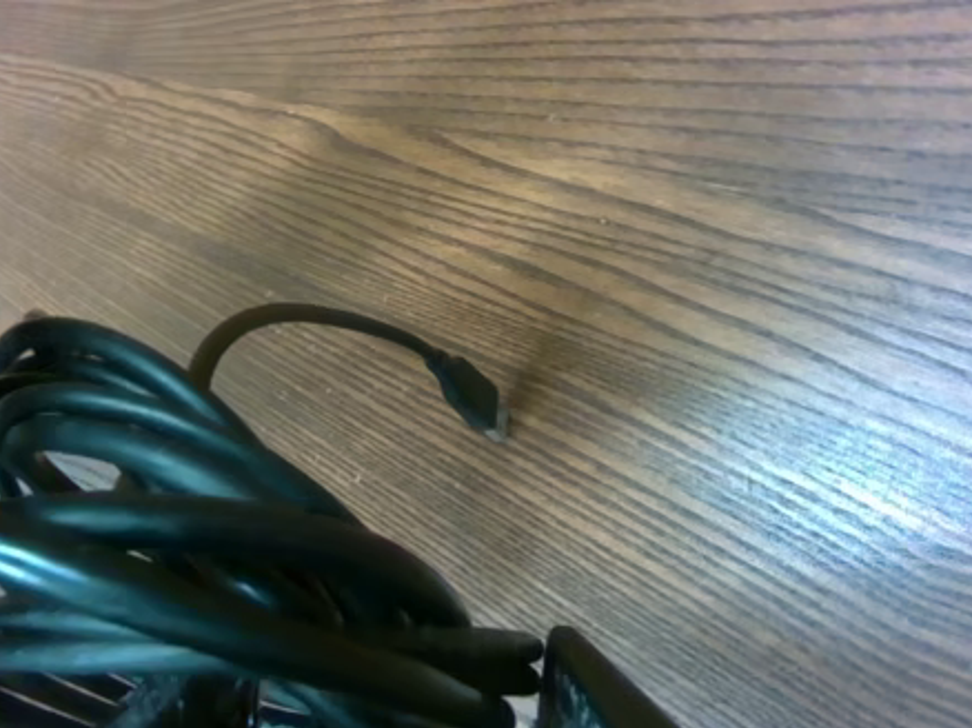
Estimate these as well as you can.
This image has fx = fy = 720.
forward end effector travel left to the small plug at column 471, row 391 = 5.7in
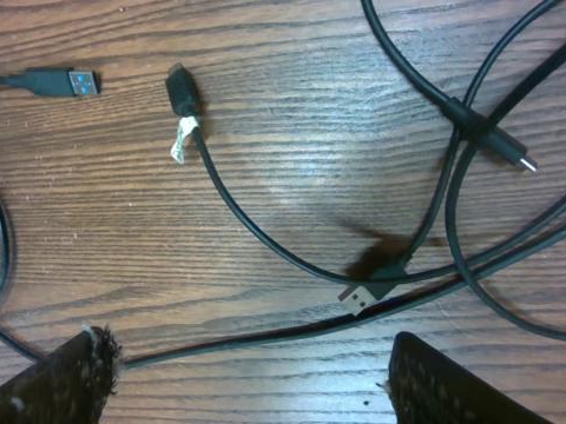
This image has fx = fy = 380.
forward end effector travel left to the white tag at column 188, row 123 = 4.0in
